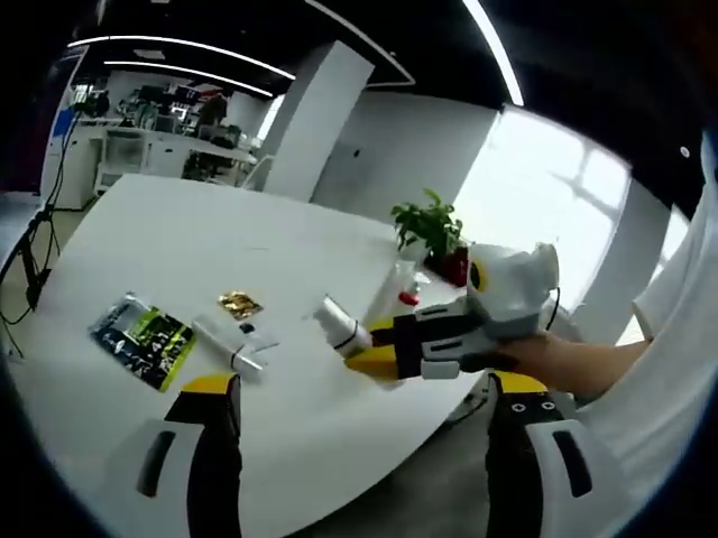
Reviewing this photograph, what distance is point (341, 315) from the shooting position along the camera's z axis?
204 mm

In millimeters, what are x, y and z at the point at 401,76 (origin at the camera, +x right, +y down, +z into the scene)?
(560, -2914, 2697)

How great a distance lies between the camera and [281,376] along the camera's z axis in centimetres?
29.8

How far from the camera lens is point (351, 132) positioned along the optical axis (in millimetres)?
3431

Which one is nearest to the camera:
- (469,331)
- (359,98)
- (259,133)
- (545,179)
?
(469,331)

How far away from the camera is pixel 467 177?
2402mm

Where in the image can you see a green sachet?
(139, 336)

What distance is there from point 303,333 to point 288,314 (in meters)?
0.052

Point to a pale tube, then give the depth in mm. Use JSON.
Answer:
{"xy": [229, 342], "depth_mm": 272}

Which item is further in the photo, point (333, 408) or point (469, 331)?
point (333, 408)

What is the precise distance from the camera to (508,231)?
216.3cm

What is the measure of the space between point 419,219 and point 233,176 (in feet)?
9.737

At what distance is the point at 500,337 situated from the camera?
0.542 feet

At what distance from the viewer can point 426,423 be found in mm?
320

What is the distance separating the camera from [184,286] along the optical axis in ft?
1.107

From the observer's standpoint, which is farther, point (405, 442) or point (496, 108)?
point (496, 108)

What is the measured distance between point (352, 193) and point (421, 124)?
1.429 meters

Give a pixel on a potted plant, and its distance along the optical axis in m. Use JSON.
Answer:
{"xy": [427, 224], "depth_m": 1.070}

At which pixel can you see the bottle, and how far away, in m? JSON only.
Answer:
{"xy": [337, 327], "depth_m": 0.198}

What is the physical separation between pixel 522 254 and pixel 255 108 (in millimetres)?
6082

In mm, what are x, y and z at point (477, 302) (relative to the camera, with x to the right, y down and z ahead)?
(99, 29, 191)
